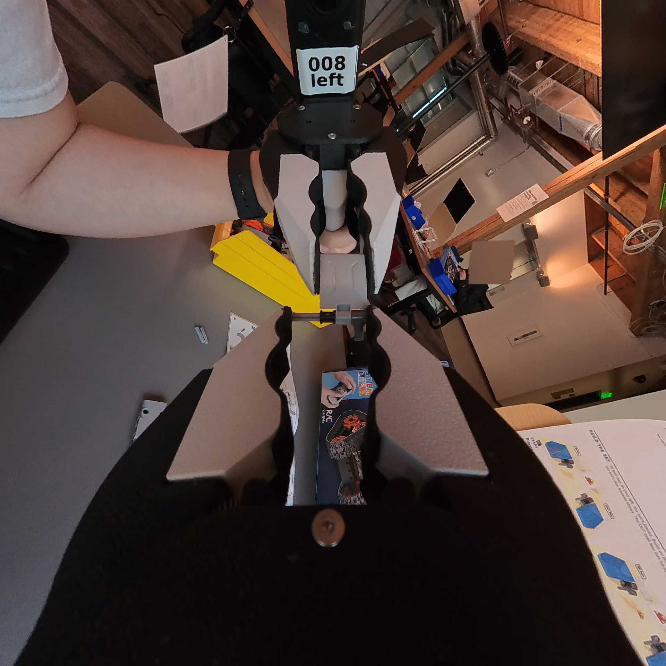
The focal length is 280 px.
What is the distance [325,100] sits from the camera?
0.670 feet

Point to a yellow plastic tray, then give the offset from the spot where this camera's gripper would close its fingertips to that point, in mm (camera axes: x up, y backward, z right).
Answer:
(259, 266), offset (95, -306, -119)

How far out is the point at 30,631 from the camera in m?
0.185

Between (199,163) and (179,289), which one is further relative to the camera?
(179,289)

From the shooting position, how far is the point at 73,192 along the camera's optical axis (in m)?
0.243

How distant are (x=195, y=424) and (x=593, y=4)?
6171 mm

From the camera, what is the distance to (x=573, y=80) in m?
4.163

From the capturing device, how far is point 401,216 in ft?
9.202

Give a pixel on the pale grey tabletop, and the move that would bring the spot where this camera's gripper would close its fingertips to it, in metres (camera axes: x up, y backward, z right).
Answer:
(108,324), offset (-0.004, -0.146, -0.239)

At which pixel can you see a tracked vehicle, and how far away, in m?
(344,443), 0.423 m

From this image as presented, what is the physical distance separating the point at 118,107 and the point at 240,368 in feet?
1.931

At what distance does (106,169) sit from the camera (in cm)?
24.8

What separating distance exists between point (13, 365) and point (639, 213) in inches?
248.55

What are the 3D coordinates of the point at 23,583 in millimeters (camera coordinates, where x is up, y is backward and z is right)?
(-171, -191, -212)

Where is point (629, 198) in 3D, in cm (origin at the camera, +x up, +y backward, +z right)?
(201.1, -418.1, 444.0)

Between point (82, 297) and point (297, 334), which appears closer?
point (82, 297)

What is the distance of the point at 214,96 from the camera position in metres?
1.192

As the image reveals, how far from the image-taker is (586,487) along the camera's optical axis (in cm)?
38.1

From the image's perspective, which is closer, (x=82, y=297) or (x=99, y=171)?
(x=99, y=171)

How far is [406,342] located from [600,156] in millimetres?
4091
